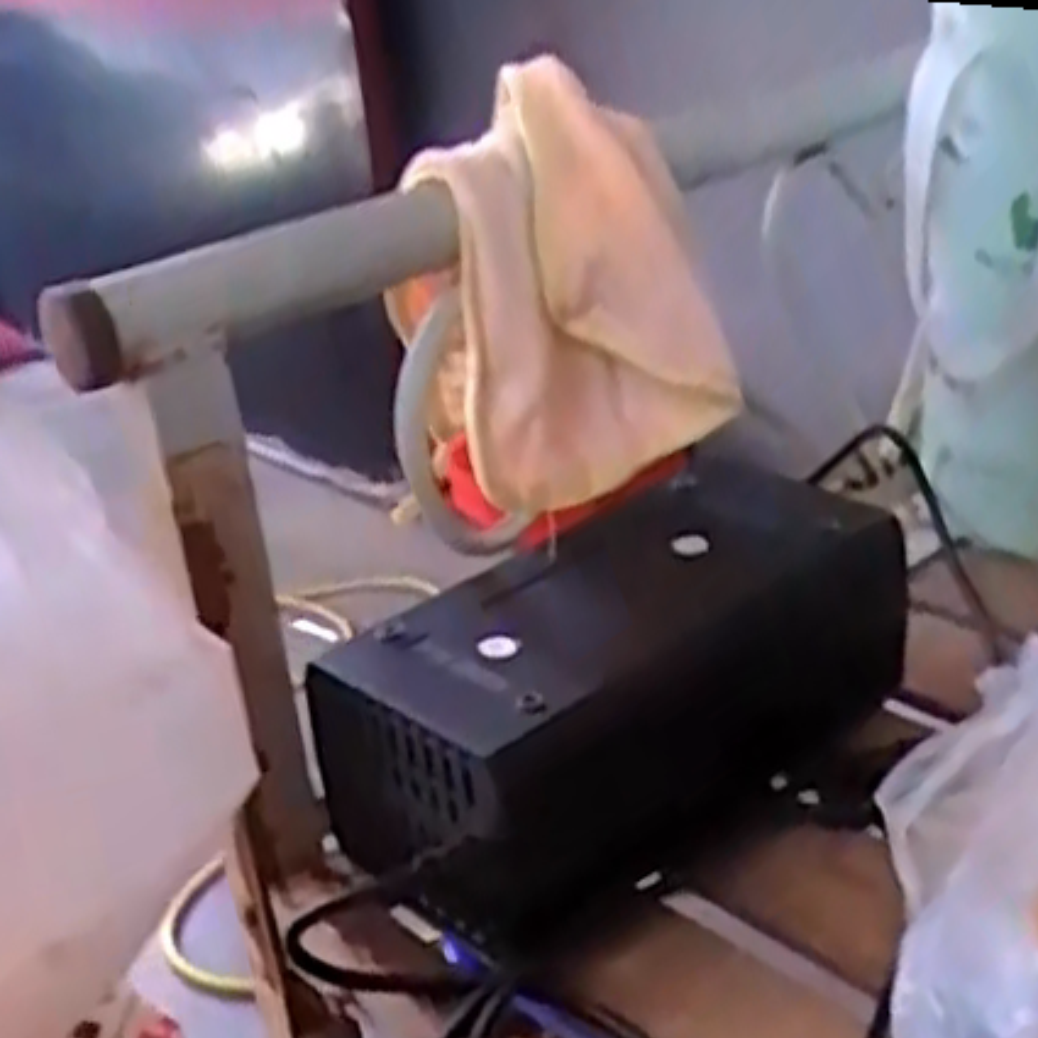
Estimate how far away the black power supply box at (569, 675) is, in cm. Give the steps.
Edge pixels: (337, 839), (906, 547)
True size ≈ 23.7 cm
Size in the image = √((906 - 337)² + (839 - 547)²) = 640 px
Focal length ≈ 1500 px
Distance from the camera = focal length × true size / size in the image = 1500 × 23.7 / 640 = 55.5 cm
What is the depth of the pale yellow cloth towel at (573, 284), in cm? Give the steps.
Edge pixels: (502, 67), (629, 480)
True size ≈ 15.7 cm
Size in the image = √((629 - 502)² + (480 - 67)²) = 432 px
Distance from the camera = focal length × true size / size in the image = 1500 × 15.7 / 432 = 54.5 cm
